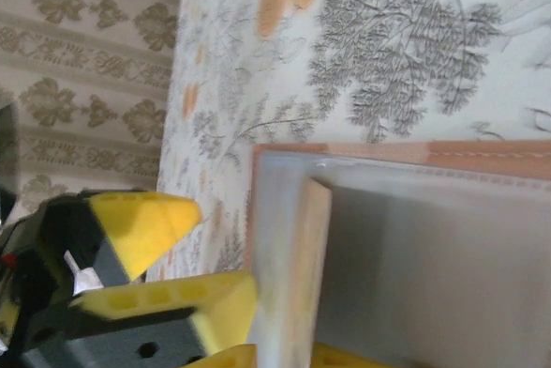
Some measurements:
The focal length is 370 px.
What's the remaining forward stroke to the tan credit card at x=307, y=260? 2.5 centimeters
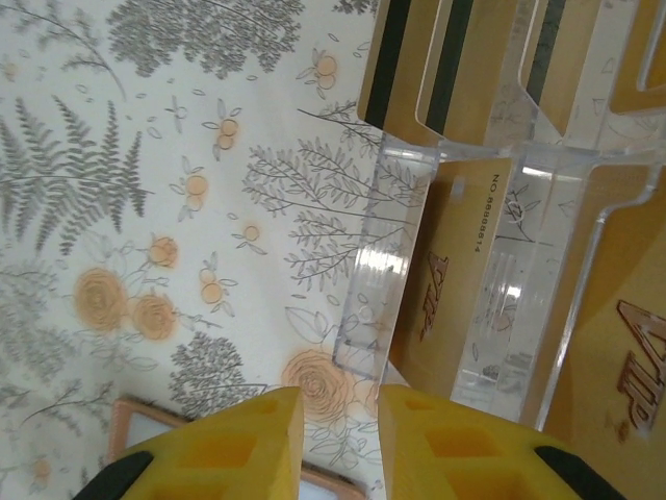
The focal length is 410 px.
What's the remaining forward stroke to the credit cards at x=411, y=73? 11.1 centimeters
